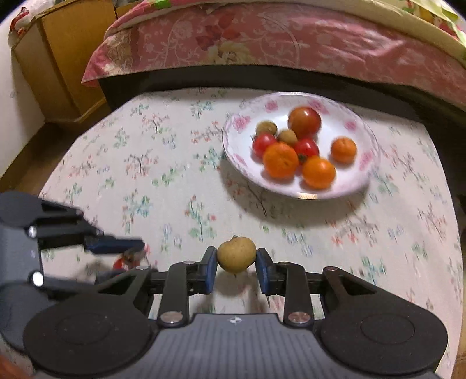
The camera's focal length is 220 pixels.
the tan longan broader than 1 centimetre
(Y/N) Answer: Y
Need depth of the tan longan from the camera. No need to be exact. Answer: Depth: 13 centimetres.
